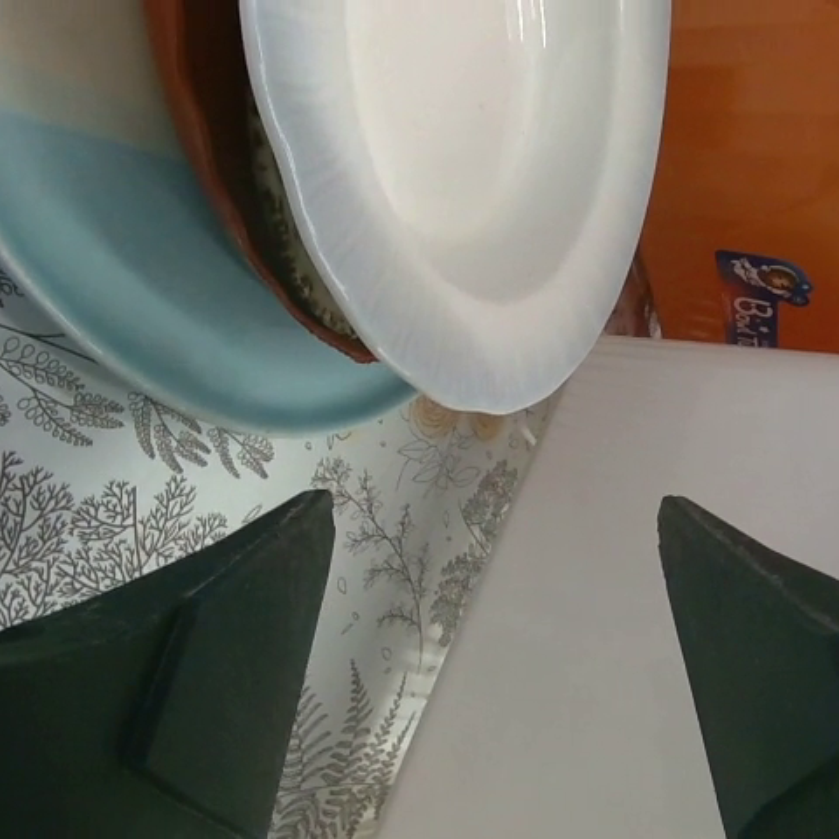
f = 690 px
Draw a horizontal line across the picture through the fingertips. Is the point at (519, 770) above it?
No.
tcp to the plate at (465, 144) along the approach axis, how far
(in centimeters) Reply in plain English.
Ignoring sideways offset, the plate at (465, 144) is ahead of the fingertips along the gripper's axis by 11.2 cm.
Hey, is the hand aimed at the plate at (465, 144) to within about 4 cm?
Yes.
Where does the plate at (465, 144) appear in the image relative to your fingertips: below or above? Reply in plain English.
In the image, the plate at (465, 144) is above the fingertips.
